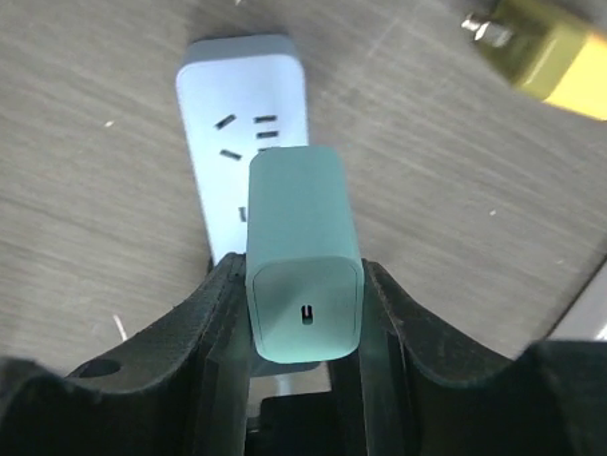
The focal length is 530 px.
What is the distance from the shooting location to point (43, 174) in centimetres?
22.3

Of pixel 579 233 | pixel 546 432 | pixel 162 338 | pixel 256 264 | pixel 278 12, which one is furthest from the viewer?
pixel 579 233

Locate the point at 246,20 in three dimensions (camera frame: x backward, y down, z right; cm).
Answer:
(-19.0, -7.6, -2.1)

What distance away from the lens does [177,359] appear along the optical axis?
0.08 meters

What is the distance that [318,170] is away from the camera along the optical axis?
14.3 centimetres

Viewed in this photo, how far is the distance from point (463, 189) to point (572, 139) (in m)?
0.05

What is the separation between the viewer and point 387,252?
27.0 centimetres

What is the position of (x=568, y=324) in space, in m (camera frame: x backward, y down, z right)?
(-0.308, 0.057, 0.157)

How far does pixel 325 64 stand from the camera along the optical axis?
8.02 inches

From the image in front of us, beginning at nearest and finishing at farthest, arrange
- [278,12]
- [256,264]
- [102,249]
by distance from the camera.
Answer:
[256,264], [278,12], [102,249]

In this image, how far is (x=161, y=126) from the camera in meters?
0.21

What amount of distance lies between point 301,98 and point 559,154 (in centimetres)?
13.4

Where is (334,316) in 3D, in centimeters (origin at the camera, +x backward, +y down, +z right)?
(-12.8, 2.1, 0.8)

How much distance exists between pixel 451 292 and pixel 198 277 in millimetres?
138

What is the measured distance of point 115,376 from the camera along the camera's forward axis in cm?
3.8

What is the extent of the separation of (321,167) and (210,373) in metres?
0.09

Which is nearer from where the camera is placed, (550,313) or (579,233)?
(579,233)

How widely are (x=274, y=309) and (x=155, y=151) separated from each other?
0.12 m

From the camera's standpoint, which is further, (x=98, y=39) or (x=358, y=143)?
(x=358, y=143)

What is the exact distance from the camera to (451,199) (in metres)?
0.25

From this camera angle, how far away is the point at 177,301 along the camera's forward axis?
278 millimetres

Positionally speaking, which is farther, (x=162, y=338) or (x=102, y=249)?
(x=102, y=249)

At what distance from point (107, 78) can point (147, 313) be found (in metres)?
0.13
